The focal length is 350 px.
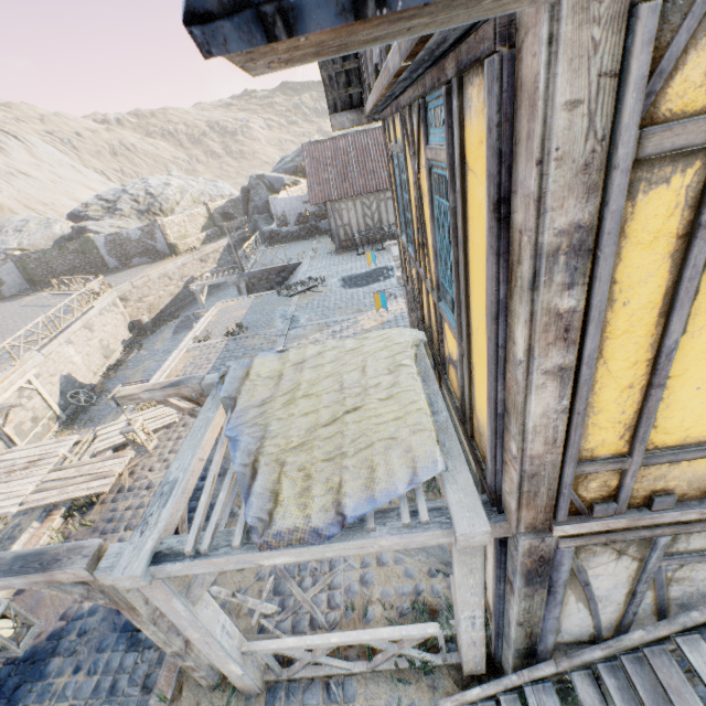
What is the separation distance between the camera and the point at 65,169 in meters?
77.2

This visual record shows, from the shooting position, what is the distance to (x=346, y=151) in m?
20.9

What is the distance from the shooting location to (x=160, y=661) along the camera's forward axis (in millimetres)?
4953

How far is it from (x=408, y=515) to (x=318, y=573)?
12.0 ft

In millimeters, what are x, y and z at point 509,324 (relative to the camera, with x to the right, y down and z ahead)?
(853, -154, 1929)

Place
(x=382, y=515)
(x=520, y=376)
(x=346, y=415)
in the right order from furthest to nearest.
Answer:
(x=346, y=415) > (x=382, y=515) > (x=520, y=376)

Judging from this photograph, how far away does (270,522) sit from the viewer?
2.90 meters

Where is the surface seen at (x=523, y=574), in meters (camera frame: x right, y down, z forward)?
(1.33, 1.73, 2.76)

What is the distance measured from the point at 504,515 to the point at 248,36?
3.07 meters

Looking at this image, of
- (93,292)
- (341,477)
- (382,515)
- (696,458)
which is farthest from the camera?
(93,292)

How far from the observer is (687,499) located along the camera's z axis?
7.88 feet

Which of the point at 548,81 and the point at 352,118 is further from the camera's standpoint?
the point at 352,118

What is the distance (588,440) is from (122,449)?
412 inches

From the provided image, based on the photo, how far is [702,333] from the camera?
1.74 m

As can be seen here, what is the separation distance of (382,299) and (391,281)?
8242 millimetres

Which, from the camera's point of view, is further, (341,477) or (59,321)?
(59,321)

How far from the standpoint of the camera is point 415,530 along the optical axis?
275cm

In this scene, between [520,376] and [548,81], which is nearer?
[548,81]

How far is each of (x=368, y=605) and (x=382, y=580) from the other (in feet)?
1.58

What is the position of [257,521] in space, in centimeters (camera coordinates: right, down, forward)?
(-80, 141, 296)

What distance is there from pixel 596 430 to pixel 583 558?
1.33 metres

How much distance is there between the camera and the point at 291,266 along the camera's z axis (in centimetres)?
2180

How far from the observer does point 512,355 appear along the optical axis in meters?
1.96
